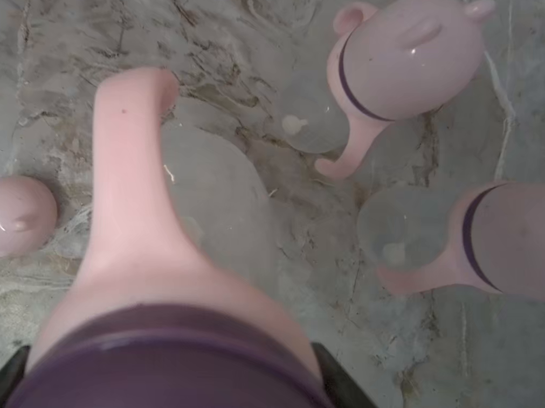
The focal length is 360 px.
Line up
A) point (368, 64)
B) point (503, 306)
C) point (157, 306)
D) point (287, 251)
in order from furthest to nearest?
point (503, 306) → point (287, 251) → point (368, 64) → point (157, 306)

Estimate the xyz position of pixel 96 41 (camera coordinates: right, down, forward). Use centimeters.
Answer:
(-17.1, -15.0, 31.5)

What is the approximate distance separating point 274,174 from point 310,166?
0.04 meters

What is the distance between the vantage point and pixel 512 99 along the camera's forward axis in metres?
0.48

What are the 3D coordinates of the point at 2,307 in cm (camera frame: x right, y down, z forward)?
(-23.8, 8.9, 28.4)

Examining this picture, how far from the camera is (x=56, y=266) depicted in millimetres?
301

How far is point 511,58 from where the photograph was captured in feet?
1.59

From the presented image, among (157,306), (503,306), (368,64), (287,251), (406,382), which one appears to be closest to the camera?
(157,306)

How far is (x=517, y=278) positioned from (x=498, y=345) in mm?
226

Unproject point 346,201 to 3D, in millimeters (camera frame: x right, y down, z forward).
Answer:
(69, -4, 407)

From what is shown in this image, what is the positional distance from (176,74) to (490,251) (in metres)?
0.28

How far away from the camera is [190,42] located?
1.148 ft

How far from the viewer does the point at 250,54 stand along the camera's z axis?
1.225ft

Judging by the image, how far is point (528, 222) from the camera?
25.7 centimetres

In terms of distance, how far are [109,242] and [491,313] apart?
470 mm

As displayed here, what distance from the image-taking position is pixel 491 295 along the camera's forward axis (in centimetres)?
46.0

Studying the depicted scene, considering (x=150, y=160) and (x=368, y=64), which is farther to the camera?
(x=368, y=64)

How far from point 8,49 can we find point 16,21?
0.03 m

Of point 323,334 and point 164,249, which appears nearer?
point 164,249

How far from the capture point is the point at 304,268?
38.9 centimetres

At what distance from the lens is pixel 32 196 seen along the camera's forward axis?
26.2 centimetres

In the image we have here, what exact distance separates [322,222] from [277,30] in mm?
193

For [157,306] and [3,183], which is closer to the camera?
[157,306]
